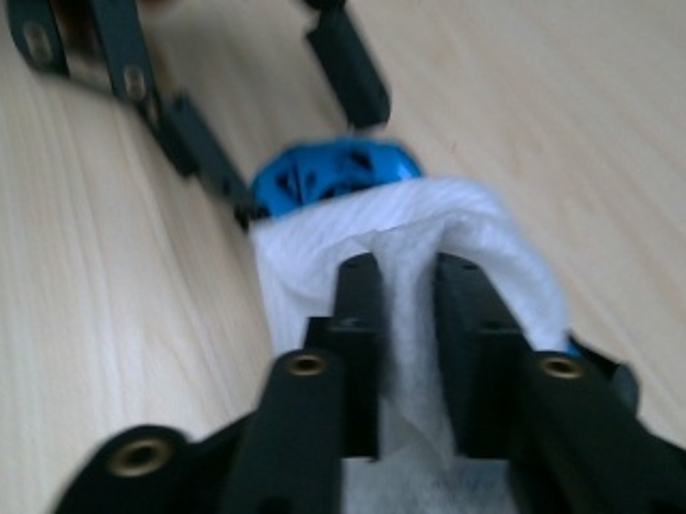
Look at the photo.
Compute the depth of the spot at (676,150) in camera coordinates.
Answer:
23.2cm
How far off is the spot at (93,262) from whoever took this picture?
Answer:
17.0cm
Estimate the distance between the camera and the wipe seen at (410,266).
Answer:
9.4cm
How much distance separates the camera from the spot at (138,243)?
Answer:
17.6cm
